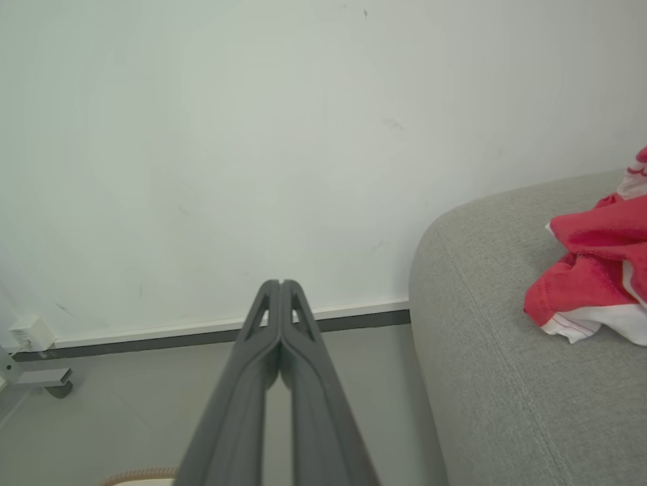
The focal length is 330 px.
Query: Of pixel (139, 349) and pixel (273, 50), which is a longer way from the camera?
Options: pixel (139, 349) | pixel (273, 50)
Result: pixel (139, 349)
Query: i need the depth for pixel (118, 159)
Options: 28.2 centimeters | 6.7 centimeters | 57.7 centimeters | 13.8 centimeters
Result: 57.7 centimeters
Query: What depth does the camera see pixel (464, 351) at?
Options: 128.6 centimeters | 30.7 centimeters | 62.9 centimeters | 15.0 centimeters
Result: 30.7 centimeters
